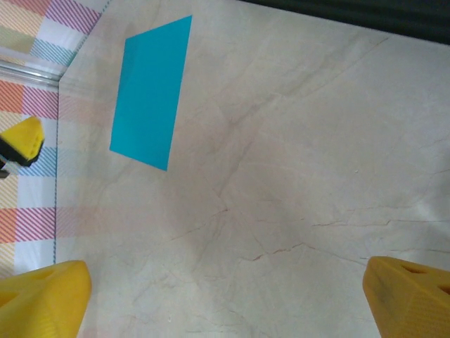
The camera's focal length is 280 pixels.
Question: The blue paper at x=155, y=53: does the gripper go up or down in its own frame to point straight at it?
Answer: up

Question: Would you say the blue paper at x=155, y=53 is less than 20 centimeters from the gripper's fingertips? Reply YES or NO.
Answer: NO

